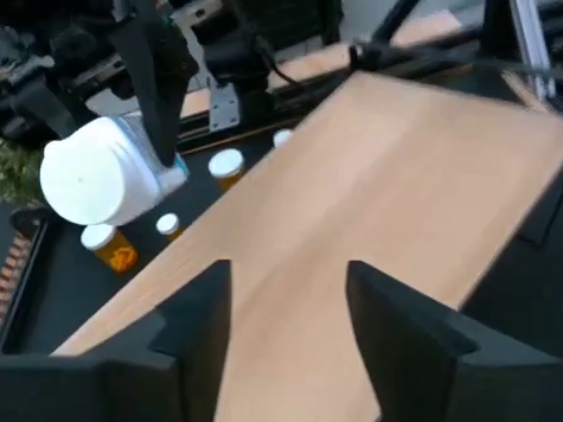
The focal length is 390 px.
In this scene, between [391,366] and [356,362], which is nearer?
[391,366]

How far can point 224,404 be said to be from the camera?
8.61 inches

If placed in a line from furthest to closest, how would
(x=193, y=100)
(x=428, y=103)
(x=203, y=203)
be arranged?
(x=193, y=100) → (x=203, y=203) → (x=428, y=103)

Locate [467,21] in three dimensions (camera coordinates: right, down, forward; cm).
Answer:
(29.5, -30.1, 63.2)

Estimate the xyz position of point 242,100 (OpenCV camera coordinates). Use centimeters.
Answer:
(-6.4, -17.8, 61.4)

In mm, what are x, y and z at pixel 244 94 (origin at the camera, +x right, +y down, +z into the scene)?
(-59, -185, 608)

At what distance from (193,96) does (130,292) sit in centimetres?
52.8

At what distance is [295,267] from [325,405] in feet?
0.297

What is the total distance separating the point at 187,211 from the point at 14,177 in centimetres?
22.1

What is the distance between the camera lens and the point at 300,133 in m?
0.356

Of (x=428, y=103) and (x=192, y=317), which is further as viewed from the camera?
(x=428, y=103)

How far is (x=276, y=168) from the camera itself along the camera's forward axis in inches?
13.21

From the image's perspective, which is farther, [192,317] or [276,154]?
[276,154]

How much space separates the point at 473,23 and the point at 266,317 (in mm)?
601

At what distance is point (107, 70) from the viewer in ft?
0.775

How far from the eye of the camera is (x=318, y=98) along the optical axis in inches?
23.87

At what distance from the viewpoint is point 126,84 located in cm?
25.1

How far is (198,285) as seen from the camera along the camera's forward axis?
8.7 centimetres

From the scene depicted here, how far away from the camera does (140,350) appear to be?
0.059 m

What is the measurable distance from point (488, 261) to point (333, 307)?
0.096 metres

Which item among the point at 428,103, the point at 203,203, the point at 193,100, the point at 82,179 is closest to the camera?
the point at 82,179

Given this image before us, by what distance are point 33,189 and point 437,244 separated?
1.547ft

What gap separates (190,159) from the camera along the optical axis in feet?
2.022
